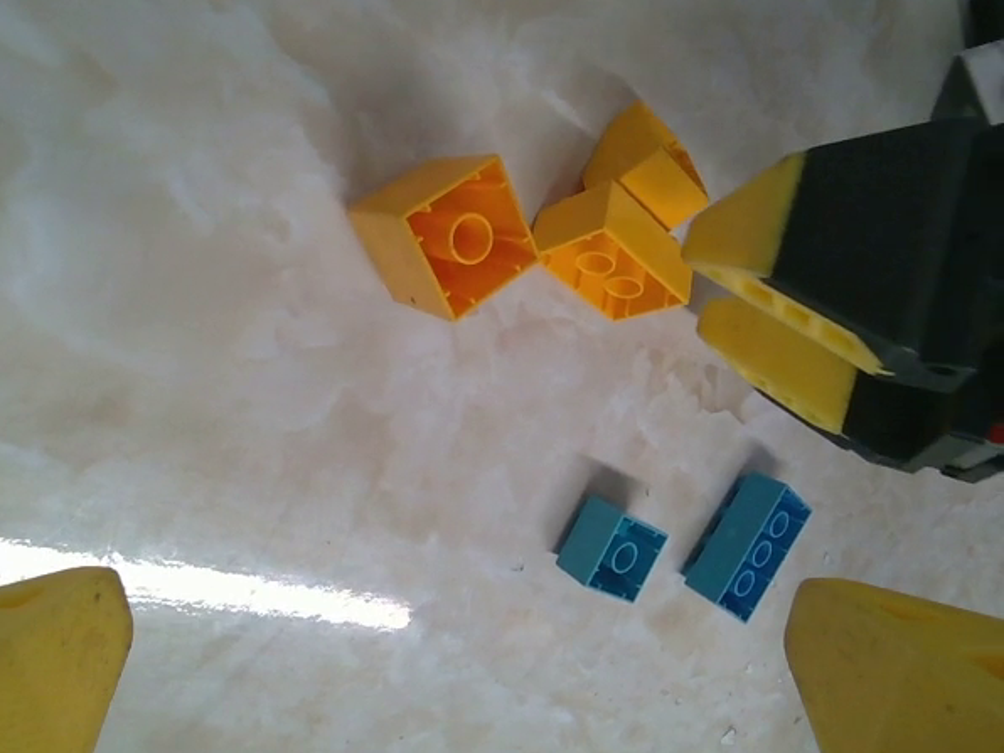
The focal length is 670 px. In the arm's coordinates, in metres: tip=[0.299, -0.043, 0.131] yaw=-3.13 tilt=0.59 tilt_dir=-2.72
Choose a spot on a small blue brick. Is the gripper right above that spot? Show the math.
Small blue brick: pixel (740, 553)
Going straight down, the gripper lands at: (244, 400)
Error right in the picture ~ 0.208 m
Error up in the picture ~ -0.096 m
Picture right, in the arm's axes = (cos(yaw), sin(yaw)) = (cos(-3.13), sin(-3.13)) = (-1.000, -0.012)
Picture up, in the arm's axes = (-sin(yaw), cos(yaw)) = (0.012, -1.000)
Move = error right * picture right + error up * picture up = 0.208 * (-1.000, -0.012) + (-0.096) * (0.012, -1.000) = (-0.209, 0.094) m
Goal = tip + move = (0.299, -0.043) + (-0.209, 0.094) = (0.090, 0.051) m
Length of the move = sqrt((-0.209)**2 + 0.094**2) = 0.229 m
Lined up (within 0.02 m)? 0.229 >= 0.02, so no
